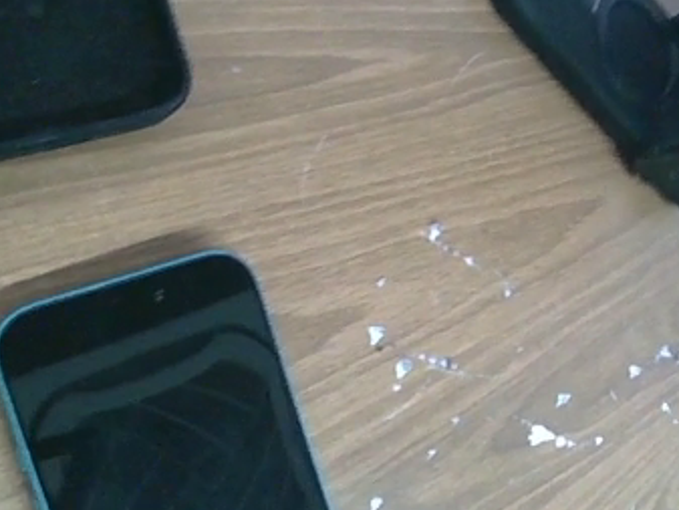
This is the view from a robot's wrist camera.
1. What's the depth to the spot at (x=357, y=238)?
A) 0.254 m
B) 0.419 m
A)
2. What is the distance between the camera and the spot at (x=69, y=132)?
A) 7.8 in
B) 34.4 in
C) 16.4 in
A)
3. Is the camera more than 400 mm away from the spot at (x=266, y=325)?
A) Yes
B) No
B)
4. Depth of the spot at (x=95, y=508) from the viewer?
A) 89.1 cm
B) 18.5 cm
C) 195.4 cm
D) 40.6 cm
B)
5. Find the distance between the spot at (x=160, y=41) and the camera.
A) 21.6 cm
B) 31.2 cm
A)
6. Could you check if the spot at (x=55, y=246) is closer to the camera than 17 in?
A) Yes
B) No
A)
